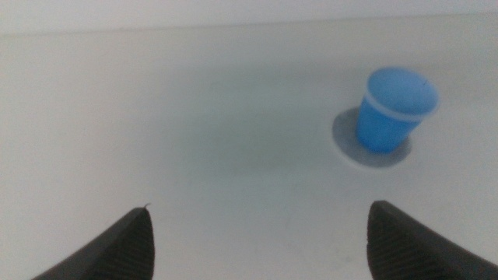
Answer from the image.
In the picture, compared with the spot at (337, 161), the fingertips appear lower.
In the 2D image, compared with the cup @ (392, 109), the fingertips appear lower.
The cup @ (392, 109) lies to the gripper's right.
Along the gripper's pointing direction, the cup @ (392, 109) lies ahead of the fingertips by 22.7 cm.
